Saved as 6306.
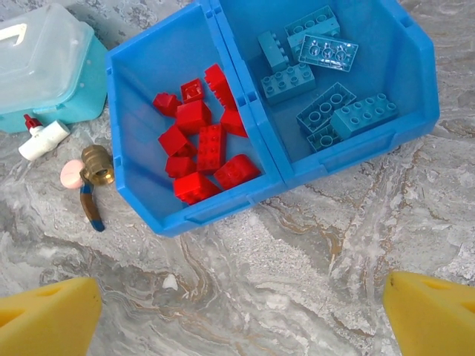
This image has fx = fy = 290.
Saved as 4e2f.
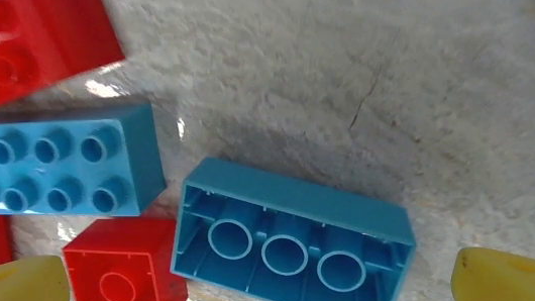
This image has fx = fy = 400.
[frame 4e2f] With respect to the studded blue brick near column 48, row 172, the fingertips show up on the right side of the frame.
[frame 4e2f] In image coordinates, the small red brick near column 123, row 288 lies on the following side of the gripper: left.
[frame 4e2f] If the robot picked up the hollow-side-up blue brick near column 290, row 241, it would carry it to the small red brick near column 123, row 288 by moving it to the left in the frame.
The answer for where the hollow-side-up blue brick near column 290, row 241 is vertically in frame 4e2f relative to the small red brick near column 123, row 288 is up.
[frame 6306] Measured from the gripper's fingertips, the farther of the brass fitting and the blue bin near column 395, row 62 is the brass fitting.
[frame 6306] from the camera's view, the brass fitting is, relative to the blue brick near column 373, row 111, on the left.
